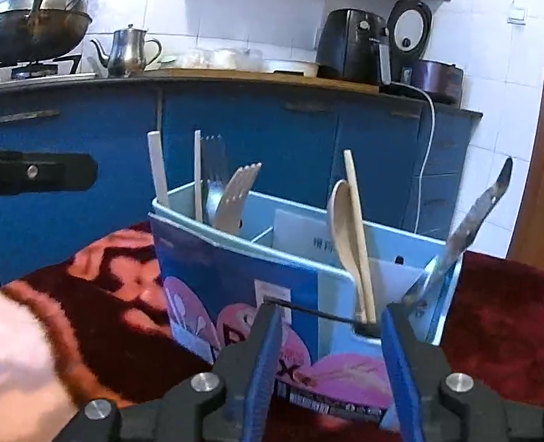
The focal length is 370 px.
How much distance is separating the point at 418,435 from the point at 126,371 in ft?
0.730

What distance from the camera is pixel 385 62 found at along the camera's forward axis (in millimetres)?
1085

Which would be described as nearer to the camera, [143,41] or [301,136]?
[301,136]

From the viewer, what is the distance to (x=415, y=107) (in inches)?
42.76

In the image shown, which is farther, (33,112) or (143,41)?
(143,41)

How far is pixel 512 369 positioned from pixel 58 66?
1031 millimetres

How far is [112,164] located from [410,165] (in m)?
0.937

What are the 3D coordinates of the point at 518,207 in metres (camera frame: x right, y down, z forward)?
(0.969, -0.056, 1.218)

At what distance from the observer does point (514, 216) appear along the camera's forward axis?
4.057 feet

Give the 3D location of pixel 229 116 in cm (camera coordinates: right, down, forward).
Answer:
(-9.5, -22.1, 76.4)

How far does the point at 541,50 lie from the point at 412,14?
574mm

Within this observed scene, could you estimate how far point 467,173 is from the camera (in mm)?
1395

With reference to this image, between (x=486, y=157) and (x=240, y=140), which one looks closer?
(x=240, y=140)

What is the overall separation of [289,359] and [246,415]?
5.28 inches

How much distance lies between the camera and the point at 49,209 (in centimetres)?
61.9

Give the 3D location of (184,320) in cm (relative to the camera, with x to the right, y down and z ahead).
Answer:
(-6.2, 6.8, 24.6)

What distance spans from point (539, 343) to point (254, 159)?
2.289ft

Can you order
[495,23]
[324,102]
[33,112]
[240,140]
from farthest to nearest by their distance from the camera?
[495,23], [324,102], [240,140], [33,112]

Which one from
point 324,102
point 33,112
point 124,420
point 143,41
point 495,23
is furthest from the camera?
point 495,23

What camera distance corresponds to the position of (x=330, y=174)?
987mm

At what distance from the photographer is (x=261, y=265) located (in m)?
0.178

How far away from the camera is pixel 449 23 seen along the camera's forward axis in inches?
51.82

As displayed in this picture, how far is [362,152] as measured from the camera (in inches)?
40.54
